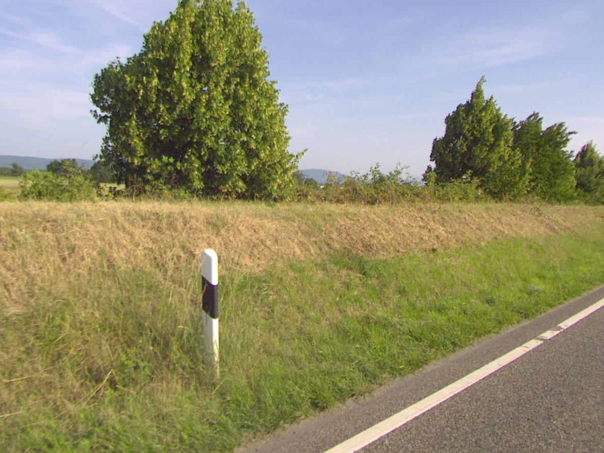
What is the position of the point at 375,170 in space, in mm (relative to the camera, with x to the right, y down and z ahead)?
(2121, -1597, 15206)

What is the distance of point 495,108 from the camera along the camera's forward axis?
70.7 ft

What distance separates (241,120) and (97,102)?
317 centimetres

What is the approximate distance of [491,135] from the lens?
2097 centimetres

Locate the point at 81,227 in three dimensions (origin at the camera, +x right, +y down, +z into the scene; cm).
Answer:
(-213, 1, 470)

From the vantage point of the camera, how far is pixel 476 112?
2176cm

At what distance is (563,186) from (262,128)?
26049mm

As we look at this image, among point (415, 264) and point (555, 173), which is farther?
point (555, 173)

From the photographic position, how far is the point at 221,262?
17.7 feet

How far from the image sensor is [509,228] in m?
12.2

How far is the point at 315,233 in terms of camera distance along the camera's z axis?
7.07m

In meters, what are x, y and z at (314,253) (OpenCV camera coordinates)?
(0.15, 0.34, 6.64)

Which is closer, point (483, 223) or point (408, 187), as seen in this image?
point (483, 223)

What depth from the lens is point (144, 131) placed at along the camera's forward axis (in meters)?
8.95

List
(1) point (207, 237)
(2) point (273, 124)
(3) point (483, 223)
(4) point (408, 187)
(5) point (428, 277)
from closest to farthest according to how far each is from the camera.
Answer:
(1) point (207, 237)
(5) point (428, 277)
(2) point (273, 124)
(3) point (483, 223)
(4) point (408, 187)

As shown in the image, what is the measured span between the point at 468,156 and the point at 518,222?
35.4ft

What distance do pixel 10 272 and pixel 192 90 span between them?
238 inches

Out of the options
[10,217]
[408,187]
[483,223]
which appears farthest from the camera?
[408,187]

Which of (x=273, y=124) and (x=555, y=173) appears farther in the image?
(x=555, y=173)

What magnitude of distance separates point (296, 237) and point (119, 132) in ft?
14.9

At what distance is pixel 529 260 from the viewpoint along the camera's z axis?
10.7 metres

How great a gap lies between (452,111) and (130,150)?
16994mm

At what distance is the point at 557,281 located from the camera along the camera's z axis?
360 inches
